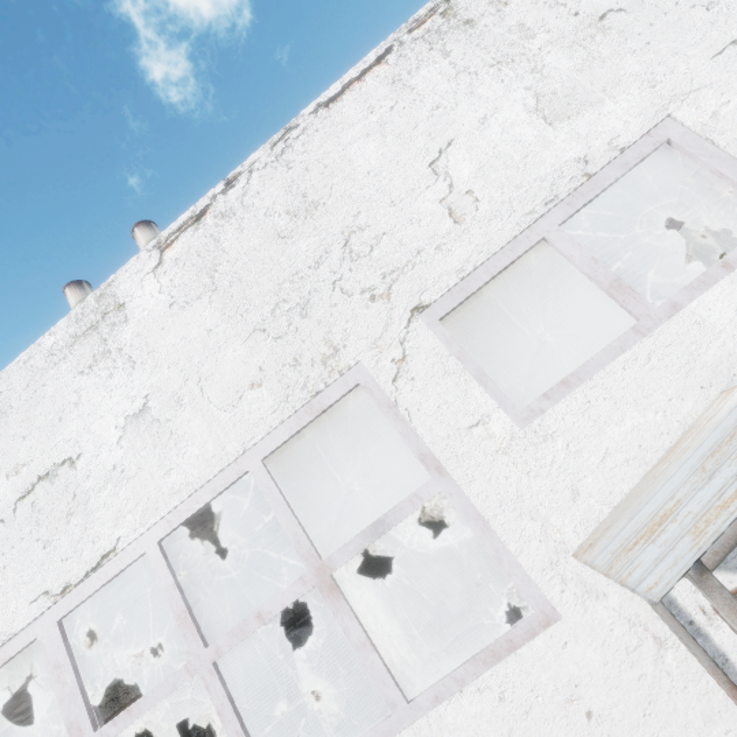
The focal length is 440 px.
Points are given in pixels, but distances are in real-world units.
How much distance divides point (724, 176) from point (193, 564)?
14.3 metres

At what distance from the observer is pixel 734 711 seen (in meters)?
2.75

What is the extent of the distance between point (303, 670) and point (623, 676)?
8505 millimetres

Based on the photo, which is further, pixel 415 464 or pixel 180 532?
pixel 415 464

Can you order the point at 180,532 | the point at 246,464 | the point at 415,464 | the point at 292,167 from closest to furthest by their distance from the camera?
the point at 246,464
the point at 292,167
the point at 180,532
the point at 415,464

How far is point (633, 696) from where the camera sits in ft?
9.43

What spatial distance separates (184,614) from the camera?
371 cm

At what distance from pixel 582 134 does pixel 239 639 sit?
17.5 feet

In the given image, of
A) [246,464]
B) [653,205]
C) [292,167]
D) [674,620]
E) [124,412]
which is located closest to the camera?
[674,620]

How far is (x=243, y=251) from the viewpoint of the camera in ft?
15.2

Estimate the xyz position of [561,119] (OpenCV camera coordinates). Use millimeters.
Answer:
(1740, -2260, 4201)

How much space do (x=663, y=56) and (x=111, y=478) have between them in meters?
6.47

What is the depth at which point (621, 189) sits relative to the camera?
295 inches

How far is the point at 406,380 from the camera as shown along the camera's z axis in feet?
12.6

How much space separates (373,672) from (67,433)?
3890 mm

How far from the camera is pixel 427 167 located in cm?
439

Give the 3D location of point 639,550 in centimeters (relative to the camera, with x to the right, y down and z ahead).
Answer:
(132, 90, 220)

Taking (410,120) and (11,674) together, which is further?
(11,674)

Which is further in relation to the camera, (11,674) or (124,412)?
(11,674)

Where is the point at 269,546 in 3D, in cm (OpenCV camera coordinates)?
(-415, 741, 1760)

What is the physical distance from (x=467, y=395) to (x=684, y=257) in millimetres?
5965

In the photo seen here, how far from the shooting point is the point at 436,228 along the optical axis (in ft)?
13.7

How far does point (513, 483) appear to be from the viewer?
11.2 feet
